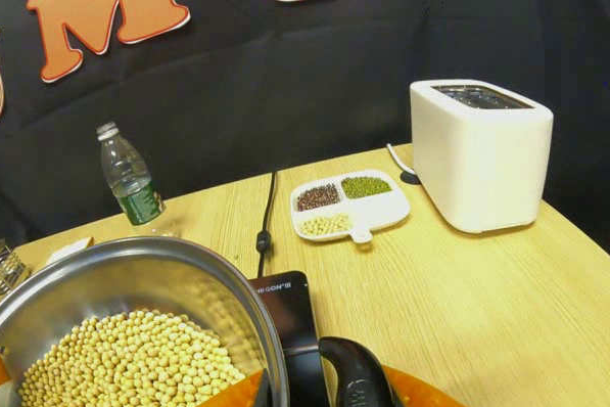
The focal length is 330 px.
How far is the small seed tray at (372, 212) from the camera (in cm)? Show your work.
Real size: about 15.4 cm
Opposite edges: (291, 220), (405, 198)
Apparent size = sqrt((405 - 291)^2 + (220 - 198)^2) = 116 px
Depth = focal length * real size / apparent size = 330 * 15.4 / 116 = 43.8 cm
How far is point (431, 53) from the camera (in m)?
0.544
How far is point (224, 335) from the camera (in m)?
0.195
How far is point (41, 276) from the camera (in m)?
0.196
